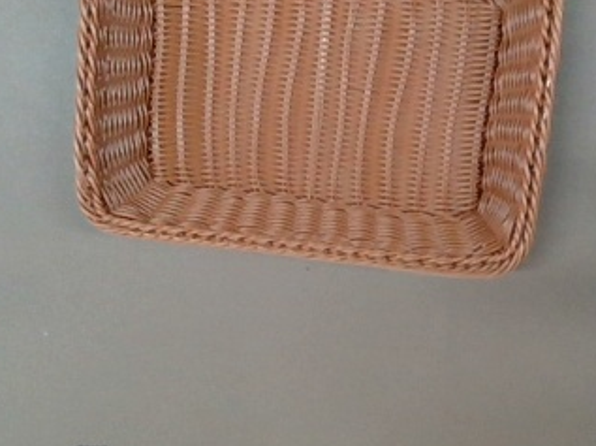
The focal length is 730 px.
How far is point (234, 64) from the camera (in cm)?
58.1
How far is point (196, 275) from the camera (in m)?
0.61
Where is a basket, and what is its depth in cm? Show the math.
Pixel: (311, 83)
Edges: (80, 60), (549, 111)
Apparent span = √((549 - 80)² + (111 - 60)²) = 472 px
True span ≈ 34.4 cm
Distance from the camera = focal length × true span / apparent span = 730 × 34.4 / 472 = 53.2 cm
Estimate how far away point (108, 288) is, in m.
0.61
